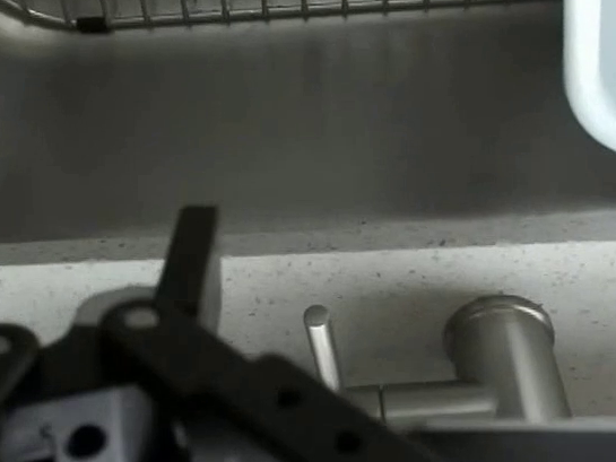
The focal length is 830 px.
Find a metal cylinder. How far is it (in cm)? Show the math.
Pixel: (496, 330)
Edges: (455, 371), (553, 351)
Size in the image = sqrt((553 - 455)^2 + (371 - 351)^2) = 100 px
True size ≈ 4.5 cm
Depth = focal length * true size / size in the image = 830 * 4.5 / 100 = 37.4 cm
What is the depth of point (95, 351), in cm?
11.3
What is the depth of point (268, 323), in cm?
41.6
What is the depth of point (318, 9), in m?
0.56
